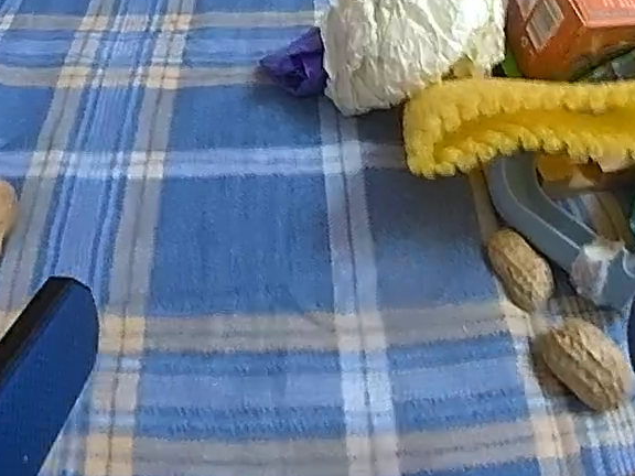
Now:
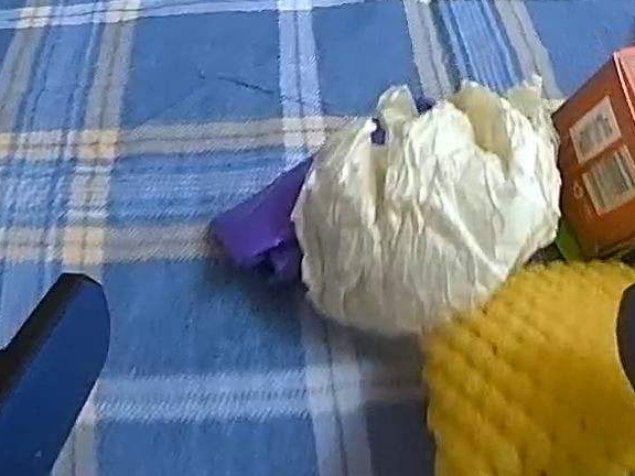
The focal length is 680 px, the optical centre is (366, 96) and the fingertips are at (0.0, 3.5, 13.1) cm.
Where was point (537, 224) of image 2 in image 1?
[483, 24]
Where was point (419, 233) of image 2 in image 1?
[401, 19]
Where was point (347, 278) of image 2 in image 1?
[354, 58]
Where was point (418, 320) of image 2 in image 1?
[401, 84]
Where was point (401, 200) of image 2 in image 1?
out of view
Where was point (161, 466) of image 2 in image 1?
[209, 202]
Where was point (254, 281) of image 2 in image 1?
[287, 94]
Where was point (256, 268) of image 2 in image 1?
[290, 76]
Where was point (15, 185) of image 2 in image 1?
[112, 44]
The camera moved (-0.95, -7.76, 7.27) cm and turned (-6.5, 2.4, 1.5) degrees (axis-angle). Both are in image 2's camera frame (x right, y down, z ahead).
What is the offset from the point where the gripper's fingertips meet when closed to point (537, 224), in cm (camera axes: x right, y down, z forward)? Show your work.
In image 1: (483, 24)
Lens distortion: small
Corrected for the turn = (483, 24) rotated by (6.5, -2.4, -1.5) degrees = (453, -57)
Parallax in y = -57 - 224 = -281 px
Pixels from centre = -57 - 96 = -153 px
Depth = (focal length · move down - pixels from centre · move ahead) / parallax = (680 · (-7.76) - (-153) · 7.27) / (-281) = (-5276.8 - (-1112.31)) / (-281) = -4164.49 / (-281) = 14.8 cm
Right of the camera ≈ 3.9 cm
Down from the camera ≈ 2.9 cm
Offset = (right, down, depth) - fingertips = (3.9, 2.9, 14.8) - (0.0, 3.5, 13.1) = (3.9, -0.6, 1.7) cm
Is that point where the fingertips would close? no
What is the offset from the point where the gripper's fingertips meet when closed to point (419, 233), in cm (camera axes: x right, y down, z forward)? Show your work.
In image 1: (401, 19)
Lens distortion: small
Corrected for the turn = (401, 19) rotated by (6.5, -2.4, -1.5) degrees = (370, -61)
Parallax in y = -61 - 233 = -294 px
Pixels from centre = -61 - 96 = -157 px
Depth = (focal length · move down - pixels from centre · move ahead) / parallax = (680 · (-7.76) - (-157) · 7.27) / (-294) = (-5276.8 - (-1141.39)) / (-294) = -4135.41 / (-294) = 14.1 cm
Right of the camera = (x - centre x) · depth / focal length = (419 - 366) · 14.1 / 680 = 1.1 cm
Down from the camera = (y - centre y) · depth / focal length = (233 - 96) · 14.1 / 680 = 2.8 cm
Offset = (right, down, depth) - fingertips = (1.1, 2.8, 14.1) - (0.0, 3.5, 13.1) = (1.1, -0.7, 1.0) cm
Is that point where the fingertips would close? maybe
